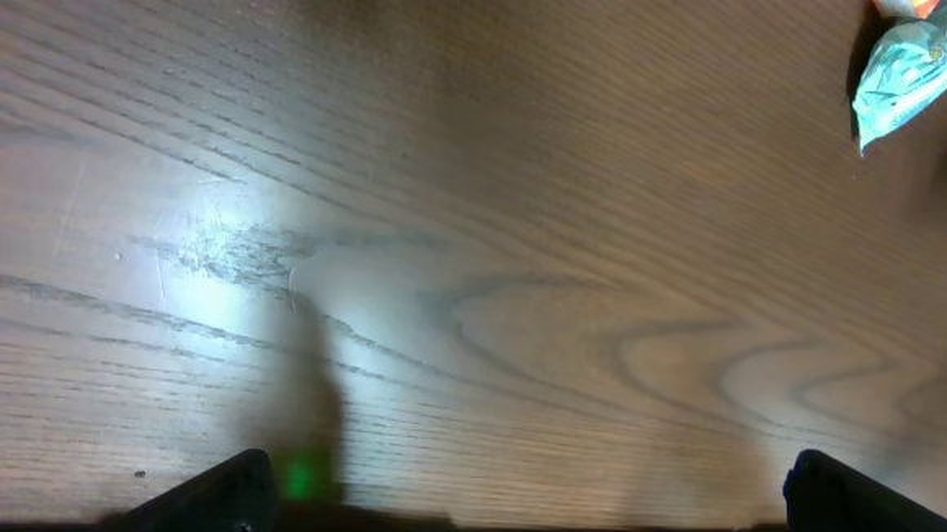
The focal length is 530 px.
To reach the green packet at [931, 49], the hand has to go right.
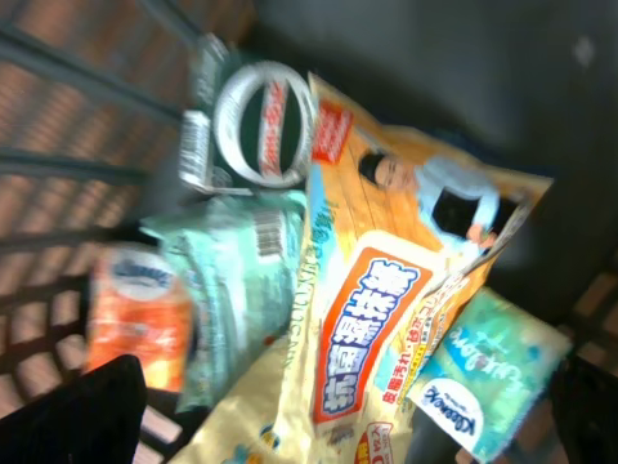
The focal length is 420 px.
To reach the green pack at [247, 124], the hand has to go left.
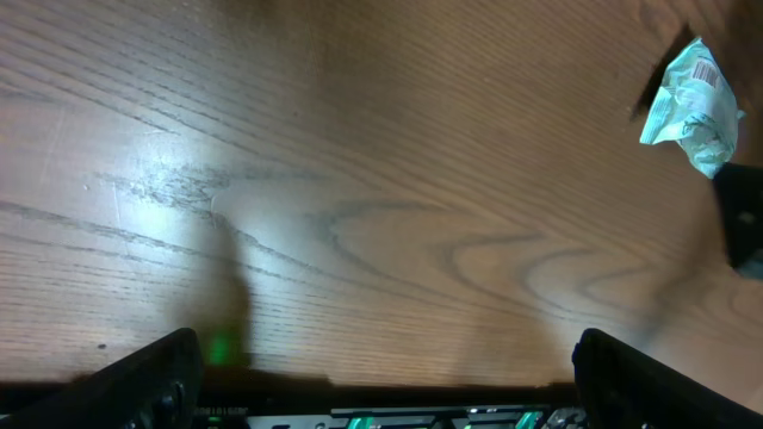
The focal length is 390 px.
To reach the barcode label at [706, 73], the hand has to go right.
